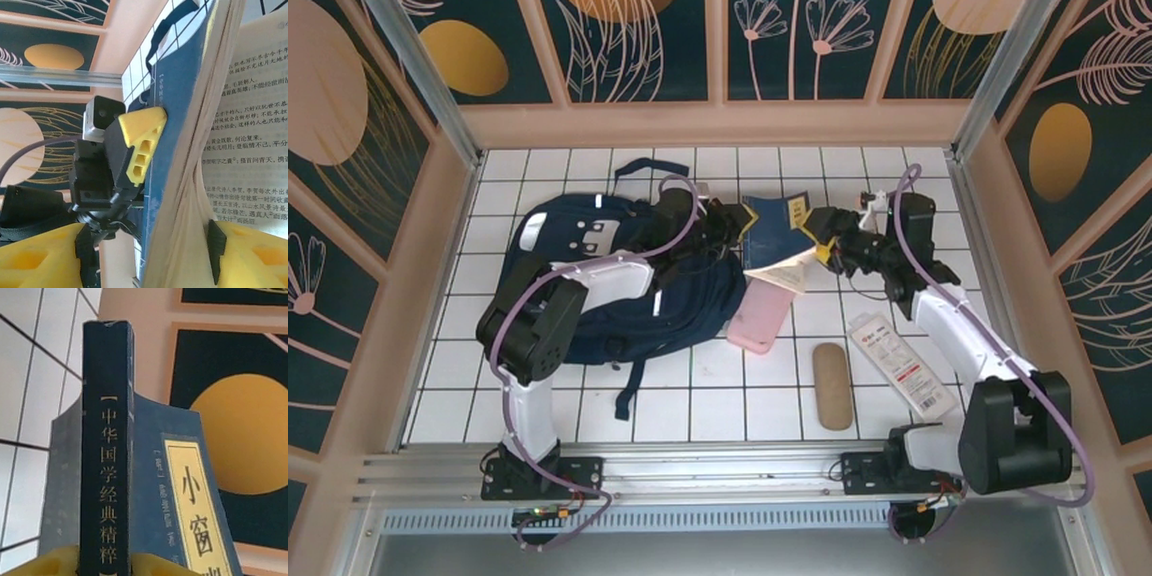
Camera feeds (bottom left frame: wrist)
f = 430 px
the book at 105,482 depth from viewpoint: 7.5 cm
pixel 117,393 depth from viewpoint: 7.8 cm
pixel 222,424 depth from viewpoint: 65.1 cm
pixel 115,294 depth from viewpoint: 68.9 cm
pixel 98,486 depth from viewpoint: 7.5 cm
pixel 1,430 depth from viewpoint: 36.0 cm
